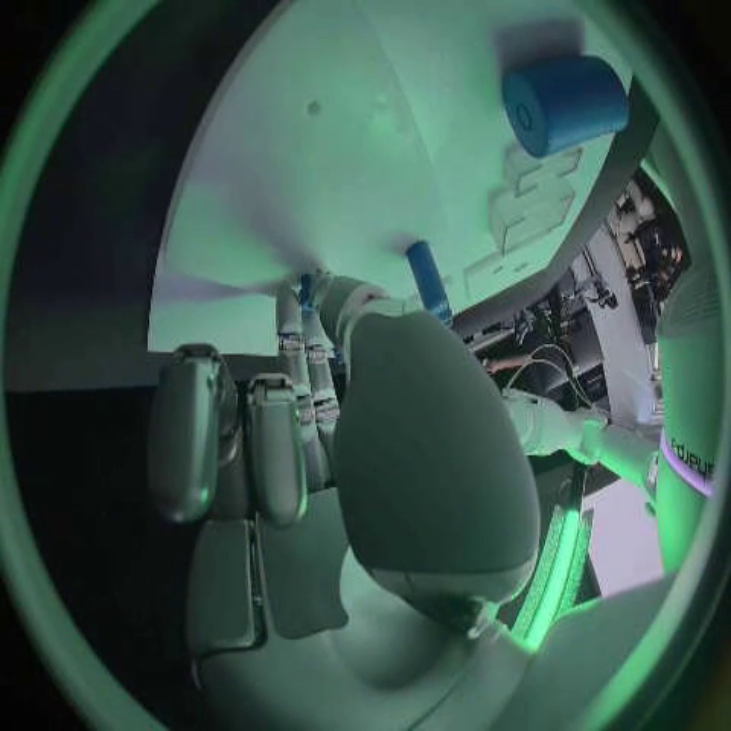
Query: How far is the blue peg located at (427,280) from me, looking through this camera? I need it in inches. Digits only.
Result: 4.7
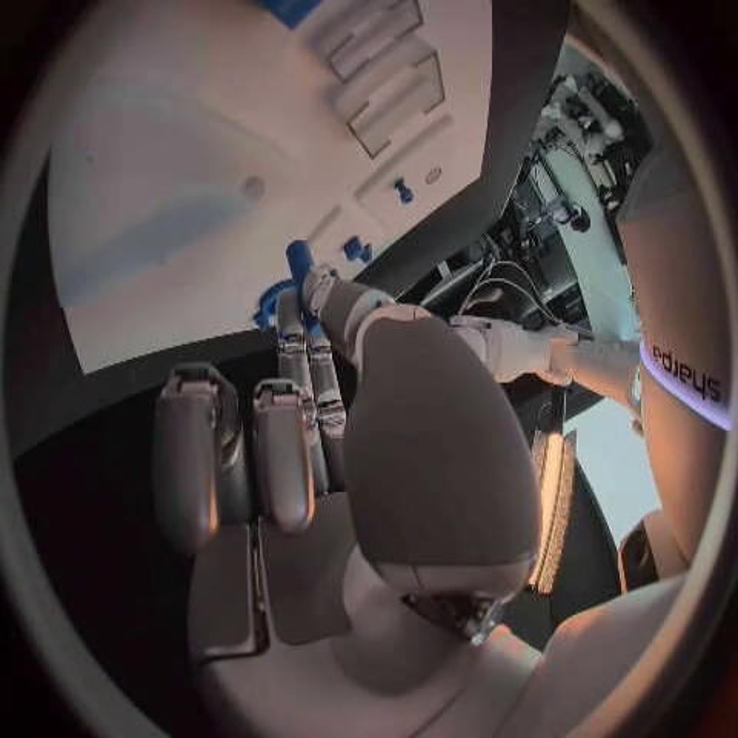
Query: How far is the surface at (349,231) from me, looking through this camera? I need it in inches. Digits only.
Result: 8.9
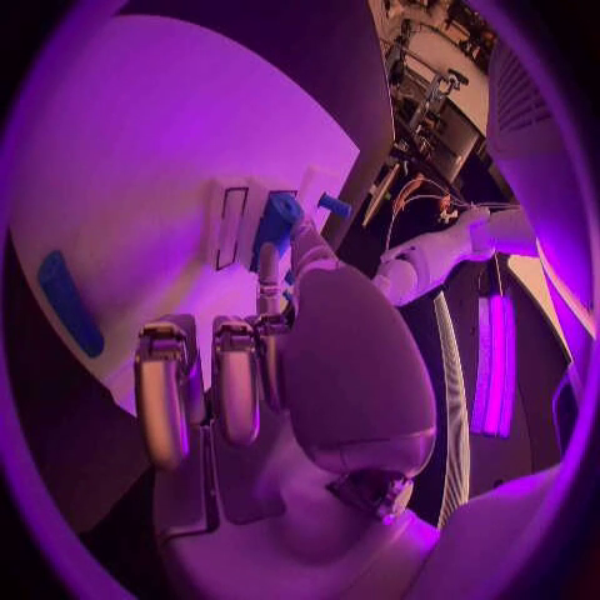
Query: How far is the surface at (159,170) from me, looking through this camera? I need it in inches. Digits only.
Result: 2.2
